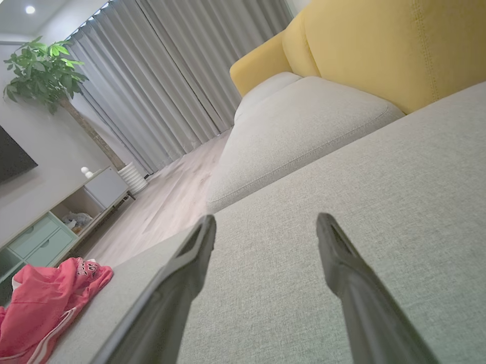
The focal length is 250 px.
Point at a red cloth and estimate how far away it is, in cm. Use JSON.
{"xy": [53, 291], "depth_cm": 40.4}
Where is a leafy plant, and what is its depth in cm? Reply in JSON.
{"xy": [47, 80], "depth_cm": 255.5}
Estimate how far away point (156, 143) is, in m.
3.747
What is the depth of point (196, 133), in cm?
367.7
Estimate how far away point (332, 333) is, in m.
0.182
